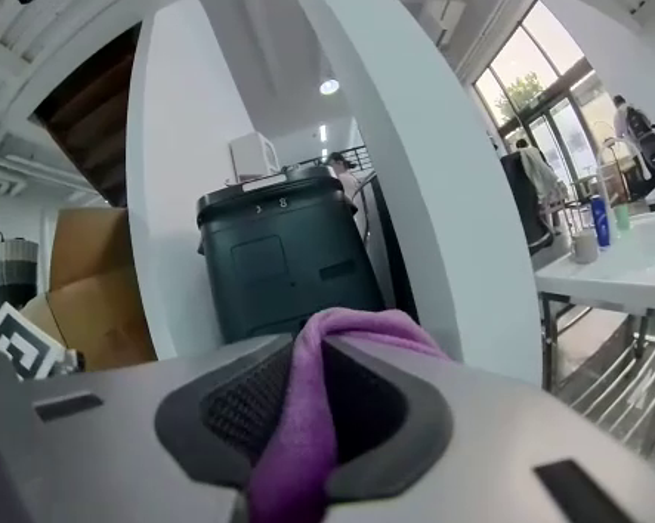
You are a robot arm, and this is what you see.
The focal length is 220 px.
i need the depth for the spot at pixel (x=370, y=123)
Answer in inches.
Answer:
19.7
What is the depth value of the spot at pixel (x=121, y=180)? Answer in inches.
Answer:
60.2
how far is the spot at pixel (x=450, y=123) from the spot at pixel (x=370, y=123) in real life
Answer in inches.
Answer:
8.0
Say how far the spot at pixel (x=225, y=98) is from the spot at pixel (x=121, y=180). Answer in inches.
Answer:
52.8
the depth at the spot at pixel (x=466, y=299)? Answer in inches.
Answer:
15.5
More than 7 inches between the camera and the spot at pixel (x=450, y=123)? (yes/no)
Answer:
Yes
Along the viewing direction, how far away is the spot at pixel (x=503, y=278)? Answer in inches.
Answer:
15.4
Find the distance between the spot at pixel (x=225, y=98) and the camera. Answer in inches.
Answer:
69.0
